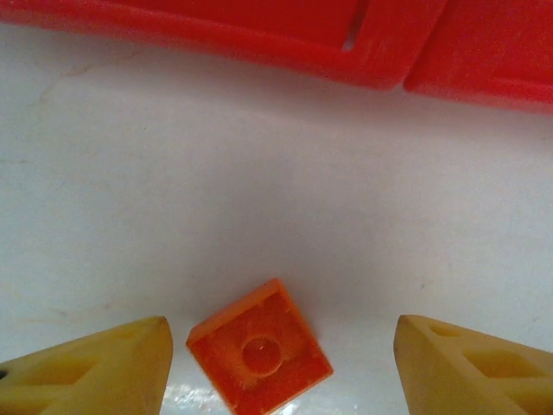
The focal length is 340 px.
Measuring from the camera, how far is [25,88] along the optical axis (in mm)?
99

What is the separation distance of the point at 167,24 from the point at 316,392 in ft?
0.378

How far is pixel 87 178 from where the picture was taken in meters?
0.102

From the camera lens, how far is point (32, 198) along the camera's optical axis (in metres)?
0.101

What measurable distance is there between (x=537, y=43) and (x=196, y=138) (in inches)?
3.46

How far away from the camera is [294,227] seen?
109 millimetres

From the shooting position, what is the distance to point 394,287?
0.372 ft

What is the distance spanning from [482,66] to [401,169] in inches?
1.63

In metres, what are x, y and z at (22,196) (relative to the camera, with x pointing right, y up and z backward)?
(-0.076, 0.003, -0.101)

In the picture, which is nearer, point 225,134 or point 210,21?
point 210,21

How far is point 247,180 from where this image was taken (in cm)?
10.7

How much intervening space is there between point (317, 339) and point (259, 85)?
0.276 feet

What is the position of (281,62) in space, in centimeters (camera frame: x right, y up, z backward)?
(0.1, 3.3, -7.8)

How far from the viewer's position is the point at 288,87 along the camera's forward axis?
0.349 ft

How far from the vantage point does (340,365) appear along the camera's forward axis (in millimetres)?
113

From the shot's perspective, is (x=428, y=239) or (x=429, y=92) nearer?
(x=429, y=92)
